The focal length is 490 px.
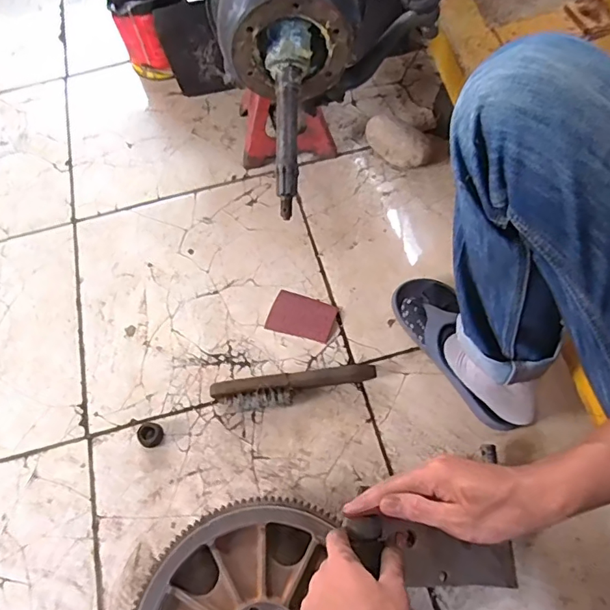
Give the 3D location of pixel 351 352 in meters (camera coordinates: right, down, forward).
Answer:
(0.071, 0.073, 0.739)

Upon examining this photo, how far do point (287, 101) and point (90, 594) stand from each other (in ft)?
2.196

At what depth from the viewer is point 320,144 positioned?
2.944 ft

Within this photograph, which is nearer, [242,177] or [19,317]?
[19,317]

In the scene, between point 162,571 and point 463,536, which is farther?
point 162,571

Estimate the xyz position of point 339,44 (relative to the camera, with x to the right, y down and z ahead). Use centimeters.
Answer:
(4.0, -30.7, 58.3)

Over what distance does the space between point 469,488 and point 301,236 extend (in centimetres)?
55.1

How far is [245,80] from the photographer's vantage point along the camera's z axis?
2.014ft

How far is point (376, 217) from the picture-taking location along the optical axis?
0.848m

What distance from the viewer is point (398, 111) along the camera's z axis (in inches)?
37.64

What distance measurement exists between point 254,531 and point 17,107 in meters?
0.985

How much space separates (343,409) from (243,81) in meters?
0.458

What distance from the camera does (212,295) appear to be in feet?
2.614

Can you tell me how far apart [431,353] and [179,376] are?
375 mm

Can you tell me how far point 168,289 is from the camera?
2.658ft

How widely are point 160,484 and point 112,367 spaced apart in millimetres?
197

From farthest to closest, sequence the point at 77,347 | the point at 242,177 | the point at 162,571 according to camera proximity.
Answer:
the point at 242,177, the point at 77,347, the point at 162,571

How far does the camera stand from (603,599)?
565 mm

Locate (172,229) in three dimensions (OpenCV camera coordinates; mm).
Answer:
(-235, -133, 860)

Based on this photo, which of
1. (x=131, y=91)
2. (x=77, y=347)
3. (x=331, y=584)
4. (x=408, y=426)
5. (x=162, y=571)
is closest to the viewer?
(x=331, y=584)

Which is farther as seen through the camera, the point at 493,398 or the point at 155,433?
the point at 155,433

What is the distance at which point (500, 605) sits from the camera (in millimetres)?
574

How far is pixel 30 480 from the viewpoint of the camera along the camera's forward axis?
675 mm
